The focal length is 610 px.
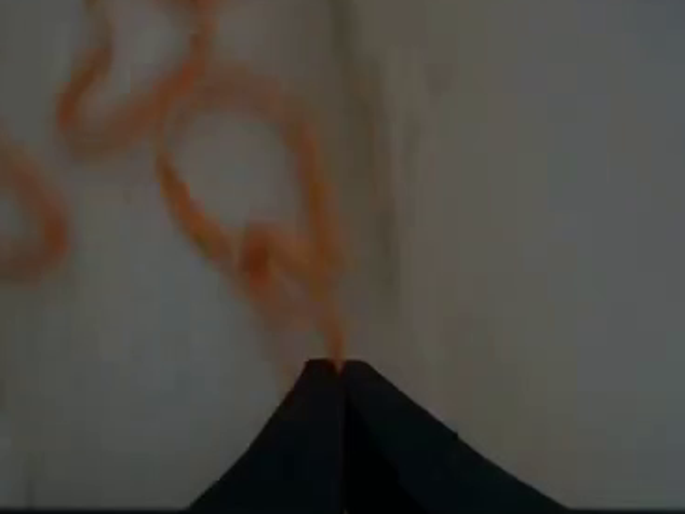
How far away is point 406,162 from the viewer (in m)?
0.160

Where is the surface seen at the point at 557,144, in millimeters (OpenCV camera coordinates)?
(56, -30, 168)

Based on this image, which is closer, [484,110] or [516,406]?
[516,406]

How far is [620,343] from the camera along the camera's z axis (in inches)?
5.92

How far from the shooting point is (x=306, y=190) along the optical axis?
0.153 m

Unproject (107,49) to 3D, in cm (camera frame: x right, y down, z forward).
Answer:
(-6.4, -5.6, 16.0)

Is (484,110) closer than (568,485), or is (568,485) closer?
(568,485)

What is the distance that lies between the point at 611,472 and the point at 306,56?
0.127m

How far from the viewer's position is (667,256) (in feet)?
0.528

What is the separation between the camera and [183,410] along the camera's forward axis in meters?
0.130

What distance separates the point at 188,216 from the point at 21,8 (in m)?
0.079

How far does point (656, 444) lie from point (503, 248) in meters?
0.056

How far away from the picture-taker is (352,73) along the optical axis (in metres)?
0.168

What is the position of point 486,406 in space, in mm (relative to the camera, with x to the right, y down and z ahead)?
(32, 34, 140)

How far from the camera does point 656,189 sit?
6.60 inches

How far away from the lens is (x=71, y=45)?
0.521ft

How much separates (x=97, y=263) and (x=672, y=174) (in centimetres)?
15.0

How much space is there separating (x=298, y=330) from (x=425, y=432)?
0.220 ft

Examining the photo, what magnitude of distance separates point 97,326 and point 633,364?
4.95 inches

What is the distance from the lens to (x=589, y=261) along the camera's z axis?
0.157m

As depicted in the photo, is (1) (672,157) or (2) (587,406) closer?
(2) (587,406)
